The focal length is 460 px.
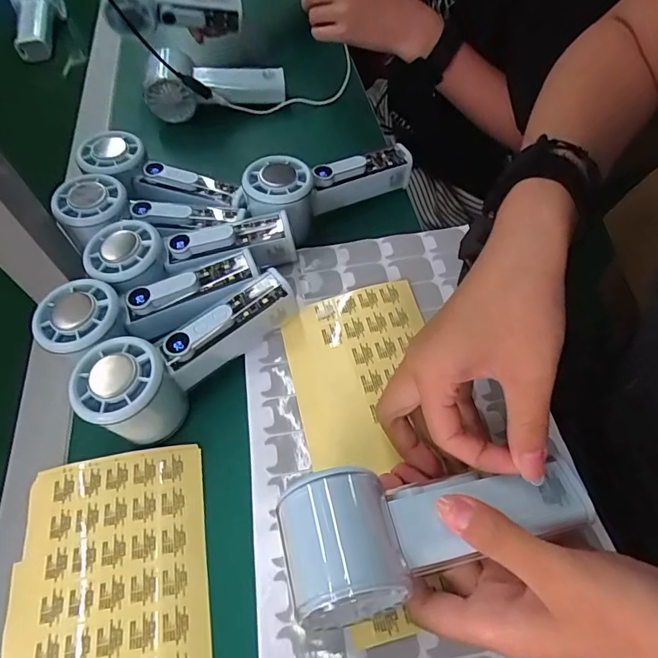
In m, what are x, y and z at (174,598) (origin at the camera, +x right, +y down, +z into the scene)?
(-0.088, 0.153, 0.261)

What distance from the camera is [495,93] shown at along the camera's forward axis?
19.75 inches

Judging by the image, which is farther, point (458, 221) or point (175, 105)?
point (458, 221)

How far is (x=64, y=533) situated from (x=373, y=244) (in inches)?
11.85

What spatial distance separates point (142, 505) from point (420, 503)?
172 mm

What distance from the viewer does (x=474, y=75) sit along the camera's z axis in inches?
18.93

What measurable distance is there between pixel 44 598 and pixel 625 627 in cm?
29.3

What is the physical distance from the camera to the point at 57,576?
266 millimetres

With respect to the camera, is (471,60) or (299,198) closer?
(299,198)

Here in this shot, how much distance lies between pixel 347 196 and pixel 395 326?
0.140m

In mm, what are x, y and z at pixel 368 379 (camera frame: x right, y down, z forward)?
(28, 35, 318)

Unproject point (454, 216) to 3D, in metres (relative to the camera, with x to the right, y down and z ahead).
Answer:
(0.187, -0.168, 0.683)

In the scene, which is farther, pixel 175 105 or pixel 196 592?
pixel 175 105

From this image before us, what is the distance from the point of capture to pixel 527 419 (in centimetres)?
22.1

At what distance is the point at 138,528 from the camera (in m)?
0.278

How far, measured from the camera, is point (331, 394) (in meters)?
0.315

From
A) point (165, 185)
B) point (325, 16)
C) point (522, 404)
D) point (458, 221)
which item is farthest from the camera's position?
point (458, 221)

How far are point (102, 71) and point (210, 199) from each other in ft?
1.287

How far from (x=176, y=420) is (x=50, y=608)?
12.2cm

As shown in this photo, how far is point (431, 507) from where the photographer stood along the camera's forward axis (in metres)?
0.232

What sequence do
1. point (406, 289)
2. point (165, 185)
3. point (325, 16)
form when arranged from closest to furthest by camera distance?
1. point (406, 289)
2. point (165, 185)
3. point (325, 16)

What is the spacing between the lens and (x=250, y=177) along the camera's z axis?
375 mm

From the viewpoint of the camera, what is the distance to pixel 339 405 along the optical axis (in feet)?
1.020
